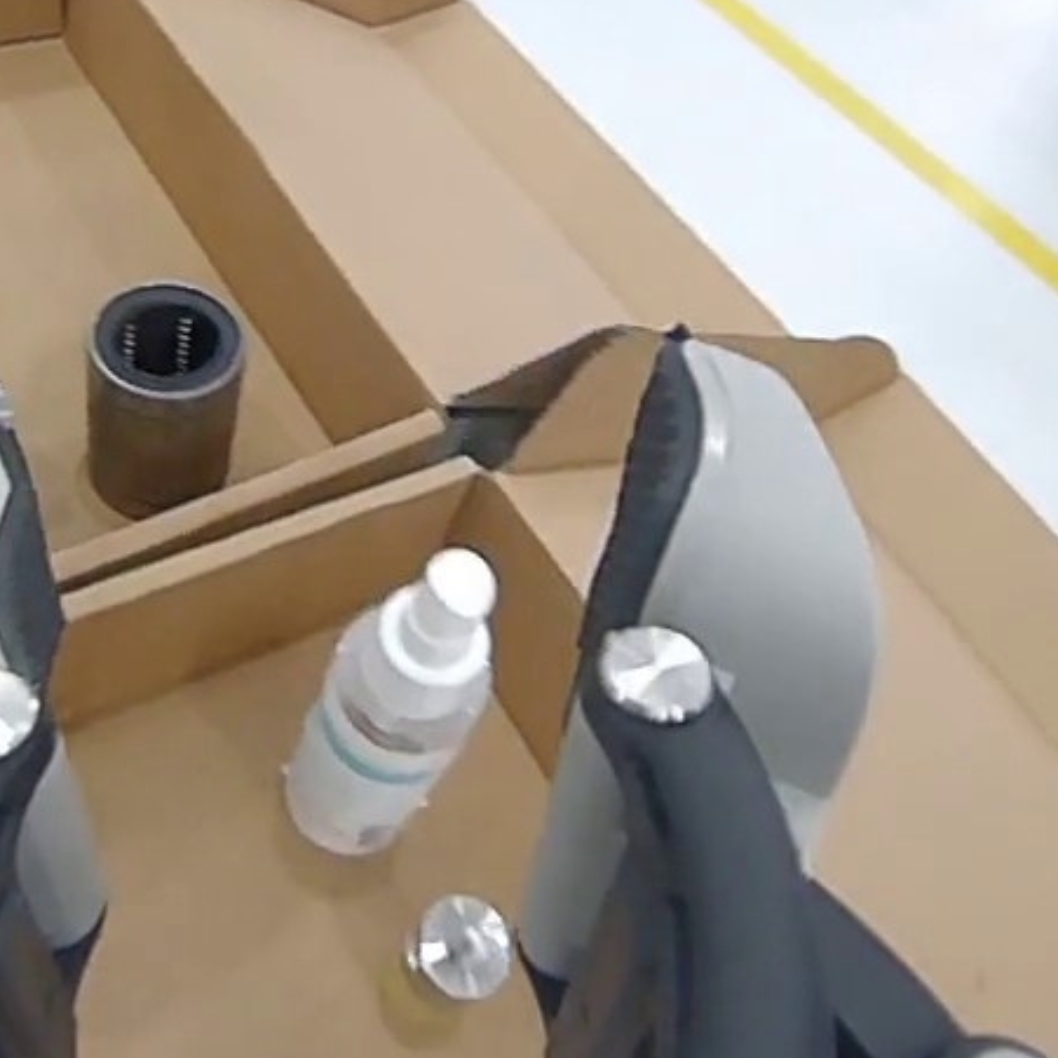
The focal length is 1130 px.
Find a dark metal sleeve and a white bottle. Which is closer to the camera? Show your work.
Dark metal sleeve: pixel (165, 381), depth ≈ 35.3 cm
White bottle: pixel (376, 714), depth ≈ 27.5 cm
Comparison: 27.5 < 35.3
Answer: white bottle
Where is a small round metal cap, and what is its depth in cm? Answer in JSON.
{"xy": [463, 951], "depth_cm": 28.5}
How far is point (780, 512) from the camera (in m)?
0.100
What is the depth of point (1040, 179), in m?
1.898
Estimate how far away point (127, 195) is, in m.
0.497
